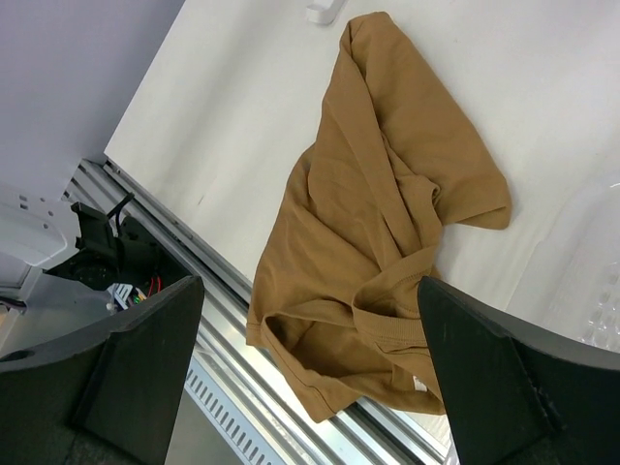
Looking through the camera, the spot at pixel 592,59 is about 337mm away.
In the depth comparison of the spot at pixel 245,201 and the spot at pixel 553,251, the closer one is the spot at pixel 553,251.
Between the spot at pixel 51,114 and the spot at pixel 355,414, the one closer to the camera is the spot at pixel 355,414.
